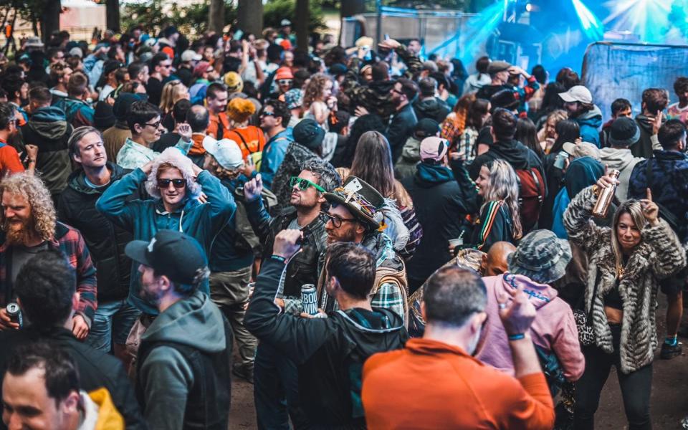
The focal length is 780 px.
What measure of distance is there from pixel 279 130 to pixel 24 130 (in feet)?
8.22

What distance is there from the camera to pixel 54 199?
780 cm

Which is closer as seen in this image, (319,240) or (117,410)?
(117,410)

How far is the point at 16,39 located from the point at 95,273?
96.6 ft

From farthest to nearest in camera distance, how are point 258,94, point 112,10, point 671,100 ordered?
1. point 112,10
2. point 258,94
3. point 671,100

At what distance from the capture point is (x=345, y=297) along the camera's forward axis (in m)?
3.80

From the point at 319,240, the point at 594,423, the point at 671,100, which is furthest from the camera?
the point at 671,100

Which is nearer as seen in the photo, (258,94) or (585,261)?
(585,261)

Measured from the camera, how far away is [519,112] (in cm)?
1146

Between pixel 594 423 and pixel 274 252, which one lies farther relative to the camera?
pixel 594 423

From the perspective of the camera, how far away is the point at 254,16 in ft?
69.8

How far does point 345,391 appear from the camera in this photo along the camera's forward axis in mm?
3723

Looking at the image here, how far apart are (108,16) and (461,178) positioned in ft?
69.8

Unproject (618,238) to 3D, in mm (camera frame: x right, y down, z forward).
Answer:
(1748, 148, 4980)

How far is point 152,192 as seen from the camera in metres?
5.23

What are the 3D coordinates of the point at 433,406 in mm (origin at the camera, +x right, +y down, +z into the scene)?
(333, 711, 2902)

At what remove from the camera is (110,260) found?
5578 millimetres

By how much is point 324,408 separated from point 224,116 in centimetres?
573

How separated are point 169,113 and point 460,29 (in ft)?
37.8

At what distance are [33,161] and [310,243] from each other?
3429mm

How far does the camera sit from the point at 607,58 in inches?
419

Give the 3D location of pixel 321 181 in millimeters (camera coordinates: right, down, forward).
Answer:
(-150, -221, 5195)

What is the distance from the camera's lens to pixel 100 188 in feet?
18.1
